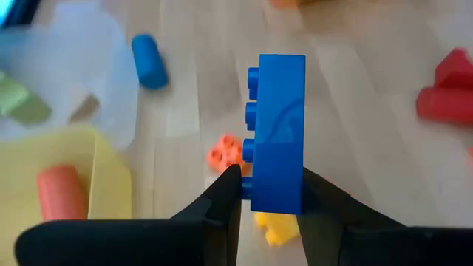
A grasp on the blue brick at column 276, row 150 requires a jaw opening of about 0.8 inches.
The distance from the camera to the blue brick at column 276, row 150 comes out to 3.7 inches.
